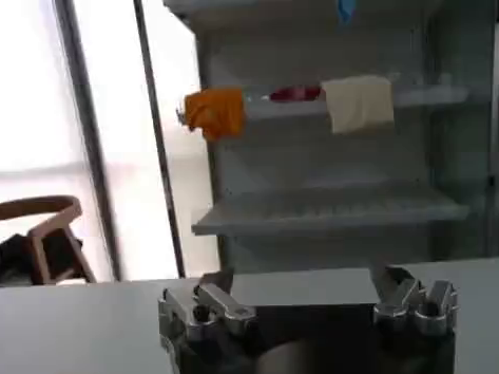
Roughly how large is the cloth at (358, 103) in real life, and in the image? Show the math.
Physical size: about 19.4 cm
Edges: (328, 108), (392, 98)
Size in the image = sqrt((392 - 328)^2 + (108 - 98)^2) = 65 px
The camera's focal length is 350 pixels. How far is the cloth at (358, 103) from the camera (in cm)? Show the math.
Distance = focal length * physical size / size in the image = 350 * 19.4 / 65 = 104.5 cm
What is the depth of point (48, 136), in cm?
181.3
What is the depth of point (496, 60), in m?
0.921
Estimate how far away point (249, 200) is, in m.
1.408
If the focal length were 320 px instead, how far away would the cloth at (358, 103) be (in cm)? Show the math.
Distance = focal length * physical size / size in the image = 320 * 19.4 / 65 = 95.5 cm
